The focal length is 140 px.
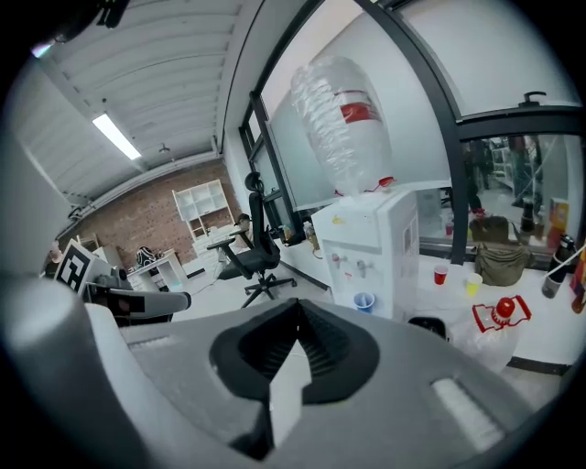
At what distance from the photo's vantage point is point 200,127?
203.8 cm

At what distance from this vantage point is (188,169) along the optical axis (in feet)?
8.764

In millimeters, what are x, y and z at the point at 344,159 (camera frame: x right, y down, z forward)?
(142, -207, 361)

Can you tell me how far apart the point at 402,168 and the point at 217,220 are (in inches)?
134.69

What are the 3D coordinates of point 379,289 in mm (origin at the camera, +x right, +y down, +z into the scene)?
(276, 188, 395)

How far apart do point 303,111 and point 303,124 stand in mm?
48

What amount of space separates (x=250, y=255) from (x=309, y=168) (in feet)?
3.543

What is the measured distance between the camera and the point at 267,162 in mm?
1983

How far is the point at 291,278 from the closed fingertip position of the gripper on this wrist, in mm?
1504

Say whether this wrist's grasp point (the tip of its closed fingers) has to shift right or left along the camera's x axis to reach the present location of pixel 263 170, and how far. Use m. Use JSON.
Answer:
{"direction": "left", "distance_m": 0.538}

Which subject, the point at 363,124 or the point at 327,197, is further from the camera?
the point at 327,197

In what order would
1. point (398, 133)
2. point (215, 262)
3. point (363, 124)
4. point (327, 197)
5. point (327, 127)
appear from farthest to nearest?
point (215, 262), point (327, 197), point (398, 133), point (327, 127), point (363, 124)

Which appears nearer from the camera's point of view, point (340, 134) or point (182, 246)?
point (340, 134)

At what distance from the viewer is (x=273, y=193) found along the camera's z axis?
2143mm

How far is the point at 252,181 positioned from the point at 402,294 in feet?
4.087

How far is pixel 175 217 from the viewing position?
8.657 ft

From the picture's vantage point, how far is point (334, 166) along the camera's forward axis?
0.397 m

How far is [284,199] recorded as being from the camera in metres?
1.834

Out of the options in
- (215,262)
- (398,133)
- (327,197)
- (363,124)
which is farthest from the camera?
(215,262)

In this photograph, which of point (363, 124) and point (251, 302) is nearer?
point (363, 124)

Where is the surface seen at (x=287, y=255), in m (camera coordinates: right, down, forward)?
(-0.111, 0.312, 1.834)

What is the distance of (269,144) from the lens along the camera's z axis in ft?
5.436

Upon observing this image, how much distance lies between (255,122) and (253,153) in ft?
1.809

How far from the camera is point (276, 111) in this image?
1361 mm

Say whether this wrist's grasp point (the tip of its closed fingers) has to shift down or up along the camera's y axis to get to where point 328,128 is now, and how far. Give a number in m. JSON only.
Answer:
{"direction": "up", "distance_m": 0.355}

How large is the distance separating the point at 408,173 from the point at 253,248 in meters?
1.637

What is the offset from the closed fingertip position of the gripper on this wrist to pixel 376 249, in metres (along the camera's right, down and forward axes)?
(0.240, -0.002, 0.256)
